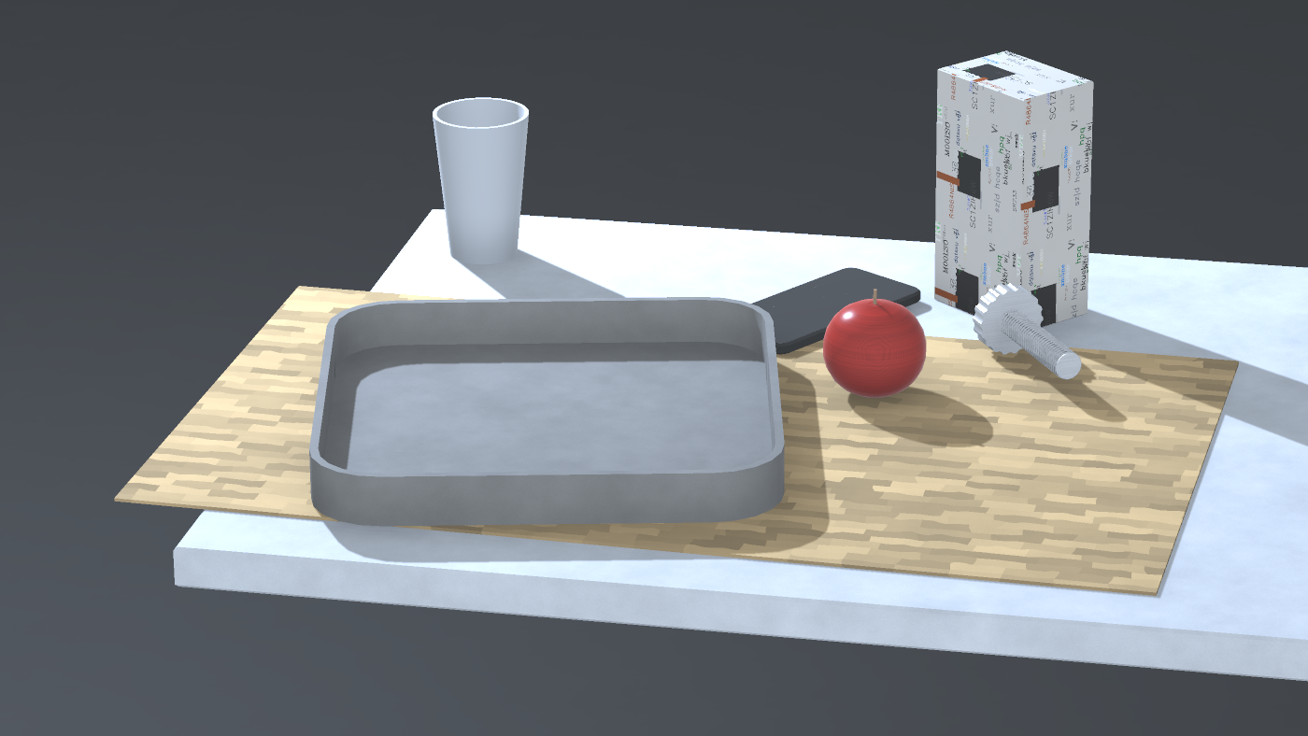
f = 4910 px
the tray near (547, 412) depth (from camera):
3.33 meters.
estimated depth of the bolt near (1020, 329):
3.39 meters.
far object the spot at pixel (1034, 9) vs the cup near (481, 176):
The spot at pixel (1034, 9).
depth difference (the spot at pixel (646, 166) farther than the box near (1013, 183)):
2.48 meters.
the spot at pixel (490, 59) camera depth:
6.31 meters.
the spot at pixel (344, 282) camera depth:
5.56 meters.
